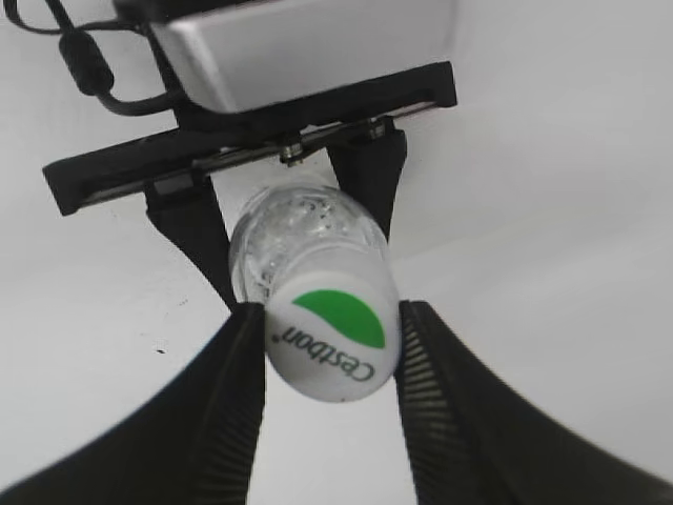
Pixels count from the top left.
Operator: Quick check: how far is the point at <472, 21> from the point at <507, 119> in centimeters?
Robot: 5.5 centimetres
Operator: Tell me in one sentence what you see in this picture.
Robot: A clear bottle with a white Cestbon cap is seen from its top end between two black gripper fingers, with a black and pale grey device behind it on a plain light surface.
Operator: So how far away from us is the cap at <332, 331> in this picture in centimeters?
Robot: 9.9 centimetres
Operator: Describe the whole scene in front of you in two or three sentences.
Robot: Two dark ridged fingers reach in from the bottom of the view, on either side of a white bottle cap with a green leaf-like shape and upside-down lettering. Beyond it are black mechanical parts, a pale grey casing and a black cable at the upper left. The background is a plain, light grey surface.
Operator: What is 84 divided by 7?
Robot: 84 divided by 7 is 12.
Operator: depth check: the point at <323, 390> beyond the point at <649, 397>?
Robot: no
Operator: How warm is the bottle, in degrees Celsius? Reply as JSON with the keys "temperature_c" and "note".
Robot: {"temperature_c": null, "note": "The bottle's temperature can't be told from a photo."}
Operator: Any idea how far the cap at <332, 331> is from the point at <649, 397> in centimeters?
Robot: 29.1 centimetres
